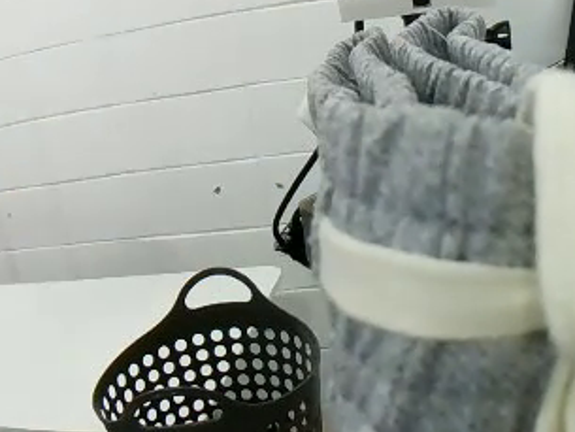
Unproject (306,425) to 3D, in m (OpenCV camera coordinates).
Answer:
(0.015, 0.208, 0.660)

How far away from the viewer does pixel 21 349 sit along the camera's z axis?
1235 millimetres

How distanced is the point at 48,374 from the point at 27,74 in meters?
0.997

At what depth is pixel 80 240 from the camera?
1915 millimetres

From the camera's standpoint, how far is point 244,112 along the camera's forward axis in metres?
1.726

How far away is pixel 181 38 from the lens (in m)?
1.703

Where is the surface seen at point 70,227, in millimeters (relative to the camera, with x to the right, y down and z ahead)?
(-629, 29, 1908)

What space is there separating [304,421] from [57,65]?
1.435 meters

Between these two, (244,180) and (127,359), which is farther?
(244,180)

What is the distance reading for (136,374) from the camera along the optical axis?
0.746 meters

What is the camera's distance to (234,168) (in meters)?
1.768

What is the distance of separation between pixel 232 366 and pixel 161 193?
108.2cm

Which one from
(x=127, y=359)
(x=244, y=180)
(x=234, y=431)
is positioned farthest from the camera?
(x=244, y=180)

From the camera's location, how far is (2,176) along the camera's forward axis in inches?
74.98

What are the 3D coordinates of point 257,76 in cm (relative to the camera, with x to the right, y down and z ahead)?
(-8.1, -35.0, 169.6)

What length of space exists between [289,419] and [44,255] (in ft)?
4.971

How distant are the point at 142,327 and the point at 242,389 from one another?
483 mm

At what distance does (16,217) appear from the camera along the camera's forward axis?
6.352ft

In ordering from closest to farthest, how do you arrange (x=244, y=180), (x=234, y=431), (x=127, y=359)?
(x=234, y=431), (x=127, y=359), (x=244, y=180)

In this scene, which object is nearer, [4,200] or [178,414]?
[178,414]

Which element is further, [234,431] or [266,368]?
[266,368]

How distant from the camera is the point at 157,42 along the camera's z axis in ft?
5.630

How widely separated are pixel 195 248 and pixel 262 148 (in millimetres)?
338
